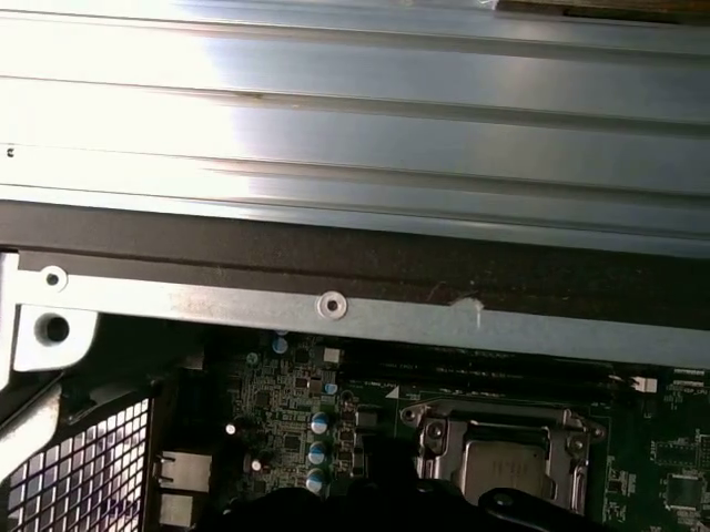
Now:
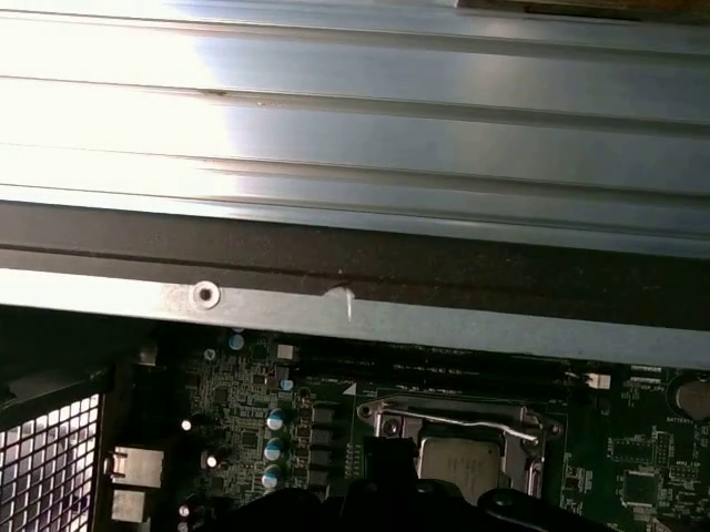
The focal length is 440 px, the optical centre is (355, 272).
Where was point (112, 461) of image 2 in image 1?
[160, 465]
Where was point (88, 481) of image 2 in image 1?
[138, 486]
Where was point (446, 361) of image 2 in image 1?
[490, 365]
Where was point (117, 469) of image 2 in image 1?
[164, 473]
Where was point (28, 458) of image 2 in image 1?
[91, 463]
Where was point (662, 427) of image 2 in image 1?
[706, 430]
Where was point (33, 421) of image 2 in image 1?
[95, 427]
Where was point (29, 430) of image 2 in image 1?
[92, 435]
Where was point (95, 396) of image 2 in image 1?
[146, 400]
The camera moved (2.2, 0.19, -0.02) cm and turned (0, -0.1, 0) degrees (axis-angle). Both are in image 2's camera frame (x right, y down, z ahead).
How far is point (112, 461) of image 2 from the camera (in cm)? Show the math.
Match in image 1: (160, 465)
Lens distortion: small
With the camera's turn undone = (160, 465) rotated by (0, 0.1, 0) degrees = (161, 465)
Parallax in x = 161 − 112 = 49 px
Pixels from centre = 161 − 355 = -194 px
Depth = (focal length × move right − pixels from centre × move ahead) ÷ parallax = (440 × 2.2 − (-194) × (-0.02)) ÷ 49 = (968 − 3.88) ÷ 49 = 964.12 ÷ 49 = 19.7 cm
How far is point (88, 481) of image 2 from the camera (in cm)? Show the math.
Match in image 1: (138, 486)
Lens distortion: small
With the camera's turn undone = (138, 486) rotated by (0, 0.1, 0) degrees = (139, 486)
Parallax in x = 139 − 88 = 51 px
Pixels from centre = 139 − 355 = -216 px
Depth = (focal length × move right − pixels from centre × move ahead) ÷ parallax = (440 × 2.2 − (-216) × (-0.02)) ÷ 51 = (968 − 4.32) ÷ 51 = 963.68 ÷ 51 = 18.9 cm
